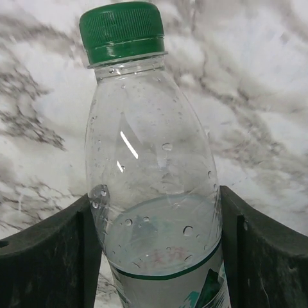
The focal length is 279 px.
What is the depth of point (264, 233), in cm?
8.3
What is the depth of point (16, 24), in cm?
26.0
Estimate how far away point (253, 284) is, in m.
0.079
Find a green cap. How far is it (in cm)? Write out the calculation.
Location: (122, 29)
Endpoints: (81, 37), (162, 23)
Apparent size = √((162 − 81)² + (37 − 23)²) = 82 px
Actual size ≈ 3.2 cm
Distance from the camera = focal length × actual size / apparent size = 279 × 3.2 / 82 = 10.9 cm
